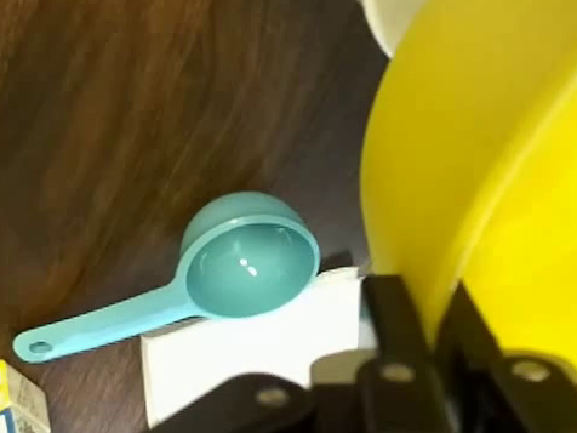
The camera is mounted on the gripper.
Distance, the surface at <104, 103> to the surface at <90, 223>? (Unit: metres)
Somewhere around 0.059 m.
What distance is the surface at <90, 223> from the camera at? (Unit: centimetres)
I'd say 38.1 cm.
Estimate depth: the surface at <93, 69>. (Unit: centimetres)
Looks like 34.0 cm.
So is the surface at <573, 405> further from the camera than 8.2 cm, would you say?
Yep
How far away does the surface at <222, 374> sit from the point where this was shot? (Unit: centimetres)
46.2 cm or so.
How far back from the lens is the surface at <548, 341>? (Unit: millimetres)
Looks like 245 mm.
